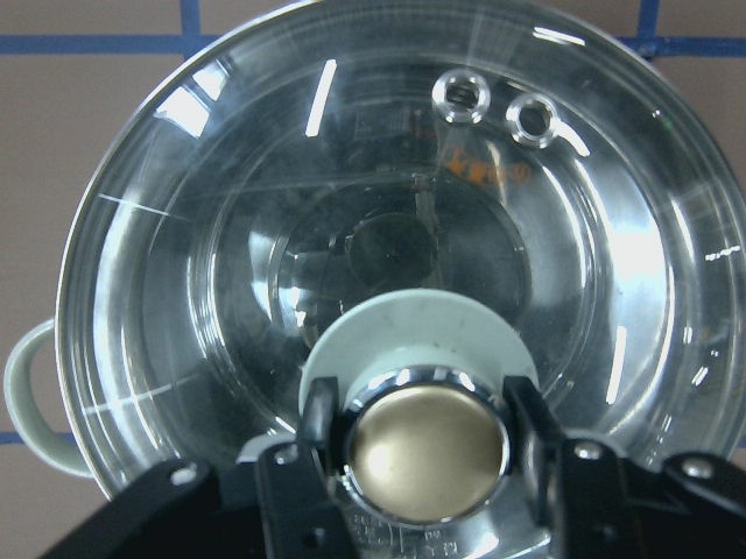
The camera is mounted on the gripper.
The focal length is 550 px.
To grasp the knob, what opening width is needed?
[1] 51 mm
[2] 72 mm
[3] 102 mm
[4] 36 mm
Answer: 4
